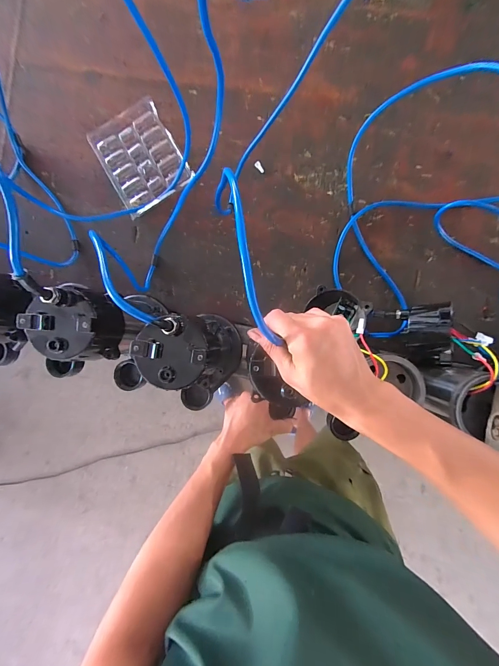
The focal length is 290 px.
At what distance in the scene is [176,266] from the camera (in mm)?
573

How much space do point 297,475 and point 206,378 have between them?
0.278 meters

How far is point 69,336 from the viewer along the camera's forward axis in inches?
13.56

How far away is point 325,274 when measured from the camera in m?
0.548

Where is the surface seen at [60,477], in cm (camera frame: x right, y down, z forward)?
(-93.0, 70.9, 145.1)

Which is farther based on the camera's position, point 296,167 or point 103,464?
point 103,464

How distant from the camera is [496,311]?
53.2cm

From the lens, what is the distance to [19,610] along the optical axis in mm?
1522

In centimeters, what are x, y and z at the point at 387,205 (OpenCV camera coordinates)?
(25.3, -23.3, 53.8)

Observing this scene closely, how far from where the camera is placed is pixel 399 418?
0.853ft

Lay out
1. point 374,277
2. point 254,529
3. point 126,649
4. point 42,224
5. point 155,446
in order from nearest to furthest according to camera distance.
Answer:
point 126,649 → point 254,529 → point 374,277 → point 42,224 → point 155,446

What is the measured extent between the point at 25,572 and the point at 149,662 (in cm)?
183.6

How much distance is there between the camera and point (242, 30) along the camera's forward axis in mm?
561

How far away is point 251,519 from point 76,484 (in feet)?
4.645

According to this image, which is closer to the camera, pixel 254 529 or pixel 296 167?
pixel 254 529

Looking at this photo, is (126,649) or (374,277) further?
(374,277)

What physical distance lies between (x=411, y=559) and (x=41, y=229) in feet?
6.428

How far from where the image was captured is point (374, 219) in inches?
21.44

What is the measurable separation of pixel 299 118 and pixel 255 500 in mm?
660

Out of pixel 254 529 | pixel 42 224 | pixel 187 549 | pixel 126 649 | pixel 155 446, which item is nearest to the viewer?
pixel 126 649

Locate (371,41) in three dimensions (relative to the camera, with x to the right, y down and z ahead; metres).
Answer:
(0.222, -0.529, 0.536)

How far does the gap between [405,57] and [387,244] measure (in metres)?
0.335

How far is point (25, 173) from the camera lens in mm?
587
